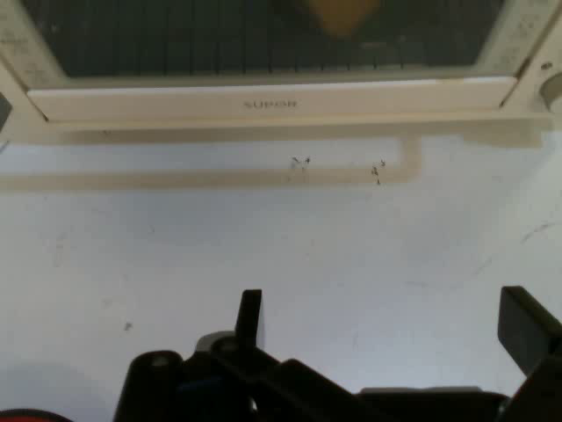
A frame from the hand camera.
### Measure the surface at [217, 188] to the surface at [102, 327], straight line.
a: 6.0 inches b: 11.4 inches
a: 6.0 inches

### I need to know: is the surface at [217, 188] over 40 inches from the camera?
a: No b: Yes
a: No

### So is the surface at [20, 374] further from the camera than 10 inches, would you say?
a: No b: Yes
b: Yes

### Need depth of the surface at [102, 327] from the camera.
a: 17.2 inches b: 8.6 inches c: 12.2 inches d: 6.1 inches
a: 17.2 inches

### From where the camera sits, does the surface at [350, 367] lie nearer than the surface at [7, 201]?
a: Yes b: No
a: Yes

